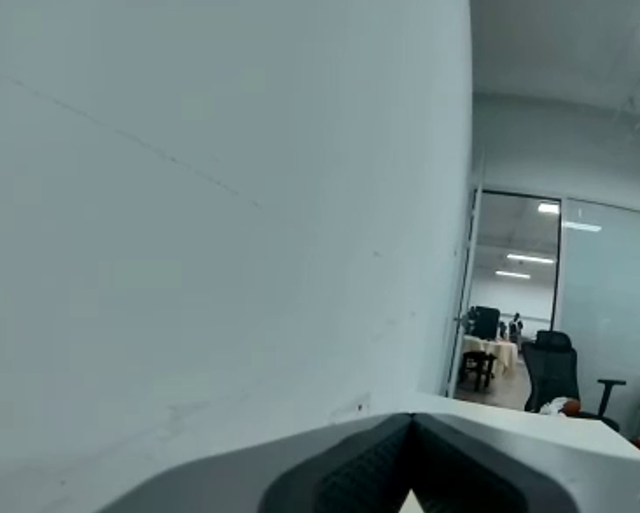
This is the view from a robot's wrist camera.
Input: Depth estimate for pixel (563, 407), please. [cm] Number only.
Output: 101.2
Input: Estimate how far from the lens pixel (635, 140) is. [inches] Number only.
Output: 50.7
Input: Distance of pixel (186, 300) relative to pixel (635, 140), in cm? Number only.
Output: 339.9
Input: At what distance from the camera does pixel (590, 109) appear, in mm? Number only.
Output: 1551
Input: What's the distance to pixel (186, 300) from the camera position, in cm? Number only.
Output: 11.8
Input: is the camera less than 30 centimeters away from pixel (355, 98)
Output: Yes
